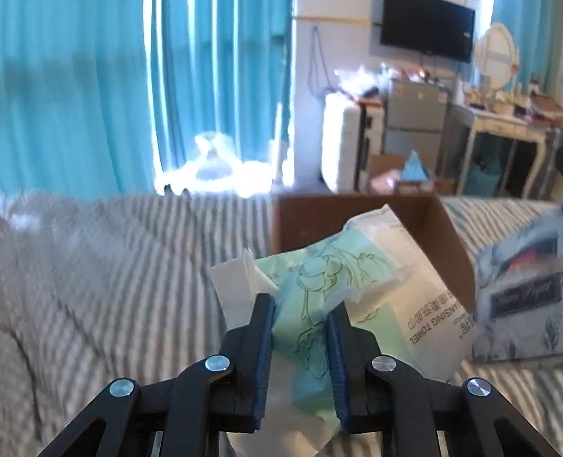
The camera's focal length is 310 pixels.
farther one between the towel pack located at 350,284 and the bed located at 69,289 = The bed.
the box located at 300,212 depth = 40.8 cm.
pixel 289,451 depth from viewpoint = 9.9 cm.
